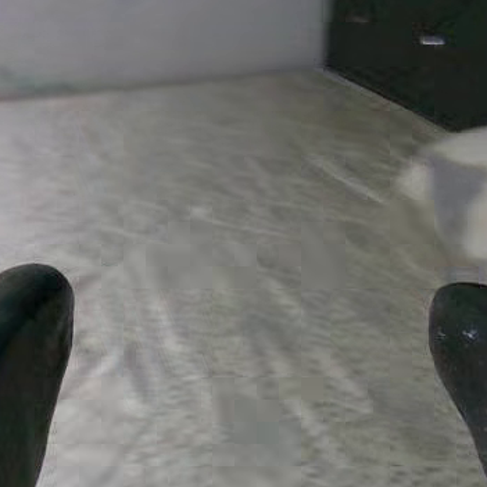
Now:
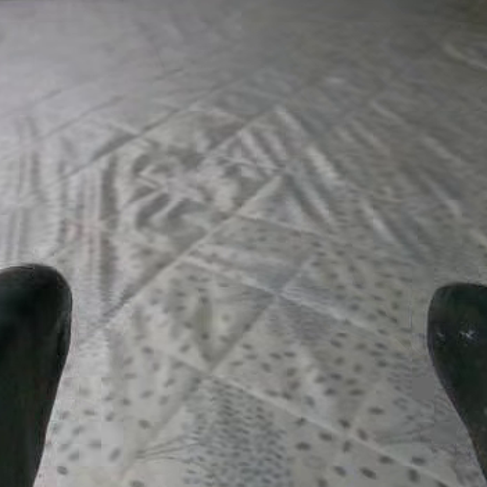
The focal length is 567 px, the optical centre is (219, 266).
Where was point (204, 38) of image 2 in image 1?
[81, 159]
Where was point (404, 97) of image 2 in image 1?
[261, 228]
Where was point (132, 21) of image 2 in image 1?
[12, 139]
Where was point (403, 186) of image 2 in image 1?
[238, 347]
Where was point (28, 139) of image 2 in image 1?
out of view
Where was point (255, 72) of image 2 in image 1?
[123, 203]
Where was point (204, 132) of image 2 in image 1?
hidden
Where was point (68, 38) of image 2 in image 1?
out of view
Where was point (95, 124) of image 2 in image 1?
out of view
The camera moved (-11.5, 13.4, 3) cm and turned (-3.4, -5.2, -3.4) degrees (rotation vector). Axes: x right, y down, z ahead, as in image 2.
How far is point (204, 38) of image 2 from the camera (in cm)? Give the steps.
In image 1: (81, 159)
Lens distortion: small
Corrected for the turn = (81, 159) rotated by (3.4, 5.2, 3.4) degrees = (140, 119)
Shift in y = 119 - 38 = 81 px
Pixels from centre = 119 - 266 = -147 px
Depth = (focal length · move down - pixels from centre · move ahead) / shift = (567 · 13.4 - (-147) · 3) / 81 = (7597.8 - (-441)) / 81 = 8038.8 / 81 = 99.2 cm
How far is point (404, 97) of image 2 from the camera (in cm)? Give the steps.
In image 1: (261, 228)
Lens distortion: small
Corrected for the turn = (261, 228) rotated by (3.4, 5.2, 3.4) degrees = (317, 198)
Shift in y = 198 - 97 = 101 px
Pixels from centre = 198 - 266 = -68 px
Depth = (focal length · move down - pixels from centre · move ahead) / shift = (567 · 13.4 - (-68) · 3) / 101 = (7597.8 - (-204)) / 101 = 7801.8 / 101 = 77.2 cm
